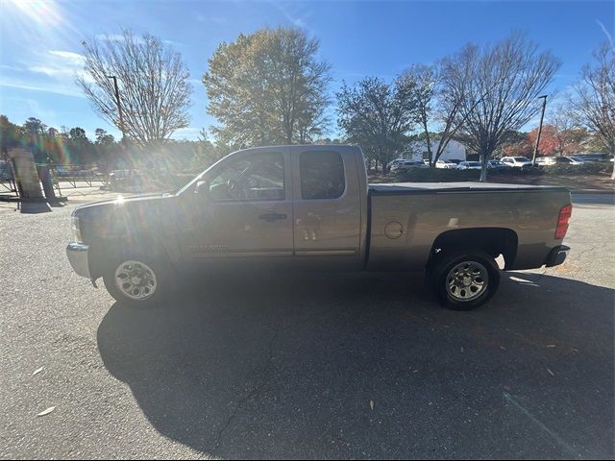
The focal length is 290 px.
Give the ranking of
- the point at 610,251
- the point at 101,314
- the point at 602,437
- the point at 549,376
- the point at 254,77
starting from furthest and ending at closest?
the point at 254,77, the point at 610,251, the point at 101,314, the point at 549,376, the point at 602,437

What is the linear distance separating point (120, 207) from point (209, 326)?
5.69ft

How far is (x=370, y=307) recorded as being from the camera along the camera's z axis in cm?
360

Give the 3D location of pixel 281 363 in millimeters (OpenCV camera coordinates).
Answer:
(-240, 1210, 2633)

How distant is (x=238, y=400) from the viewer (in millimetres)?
2225

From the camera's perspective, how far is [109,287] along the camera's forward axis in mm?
3561

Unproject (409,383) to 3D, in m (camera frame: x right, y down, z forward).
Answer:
(0.84, 1.25, 2.37)

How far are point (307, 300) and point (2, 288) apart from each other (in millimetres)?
4656

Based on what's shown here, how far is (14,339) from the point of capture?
10.2 ft

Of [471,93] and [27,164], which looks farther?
[471,93]

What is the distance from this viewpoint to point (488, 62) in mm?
17094

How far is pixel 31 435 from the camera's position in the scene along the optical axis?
198 cm

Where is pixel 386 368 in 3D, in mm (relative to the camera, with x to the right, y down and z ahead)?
(696, 1211, 2543)

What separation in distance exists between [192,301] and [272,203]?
5.70 ft

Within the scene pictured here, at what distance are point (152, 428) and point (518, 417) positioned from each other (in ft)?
8.43

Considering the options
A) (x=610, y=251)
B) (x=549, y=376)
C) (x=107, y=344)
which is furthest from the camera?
(x=610, y=251)

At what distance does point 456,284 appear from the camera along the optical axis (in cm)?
350

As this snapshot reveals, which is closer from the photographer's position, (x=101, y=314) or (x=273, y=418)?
(x=273, y=418)

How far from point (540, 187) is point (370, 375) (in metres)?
2.93

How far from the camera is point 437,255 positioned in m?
3.59

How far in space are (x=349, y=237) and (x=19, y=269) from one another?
19.3 feet

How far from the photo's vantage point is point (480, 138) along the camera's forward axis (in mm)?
20188
